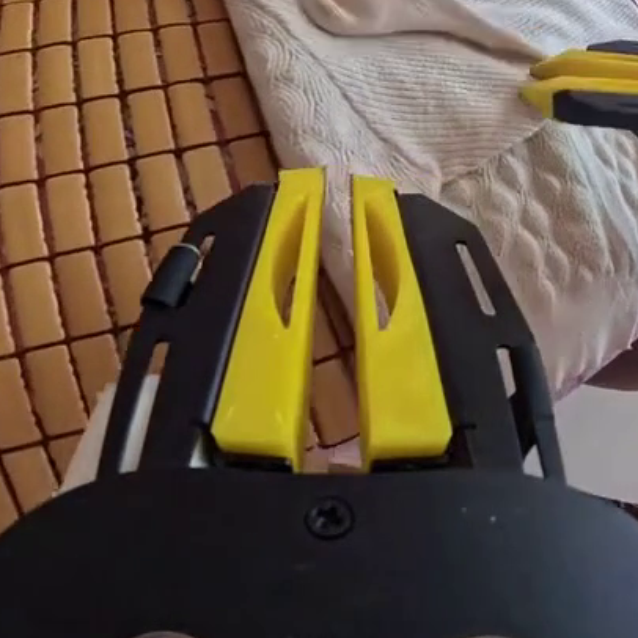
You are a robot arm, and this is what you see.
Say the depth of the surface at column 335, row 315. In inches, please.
About 8.0 inches.
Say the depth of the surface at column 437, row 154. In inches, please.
About 8.7 inches.
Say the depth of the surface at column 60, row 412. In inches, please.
About 6.7 inches.
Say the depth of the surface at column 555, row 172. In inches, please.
About 9.2 inches.
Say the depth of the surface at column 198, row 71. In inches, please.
About 7.7 inches.
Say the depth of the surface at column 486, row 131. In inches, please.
About 9.0 inches.
